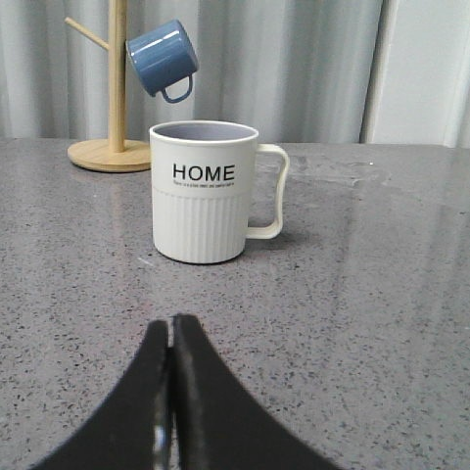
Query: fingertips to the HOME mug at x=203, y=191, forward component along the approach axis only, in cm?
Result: 22.1 centimetres
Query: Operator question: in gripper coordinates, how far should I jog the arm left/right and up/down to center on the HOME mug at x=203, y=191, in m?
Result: Right by 0.022 metres; down by 0.024 metres
